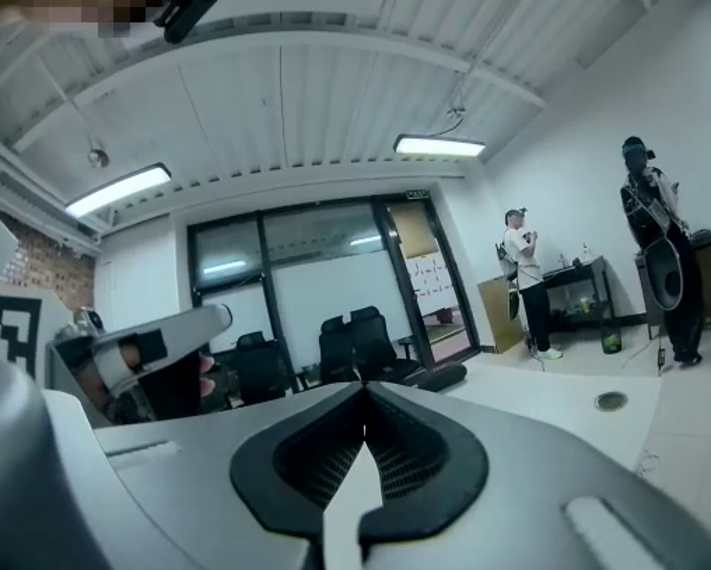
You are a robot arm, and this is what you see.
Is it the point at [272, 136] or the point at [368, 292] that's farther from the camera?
The point at [368, 292].
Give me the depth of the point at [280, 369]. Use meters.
2.11 metres.
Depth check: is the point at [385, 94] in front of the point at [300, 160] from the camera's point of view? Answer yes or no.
Yes.
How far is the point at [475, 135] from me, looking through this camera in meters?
2.19 metres.
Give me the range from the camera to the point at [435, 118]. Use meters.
1.91 metres.
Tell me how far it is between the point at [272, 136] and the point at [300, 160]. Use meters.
0.49 metres.
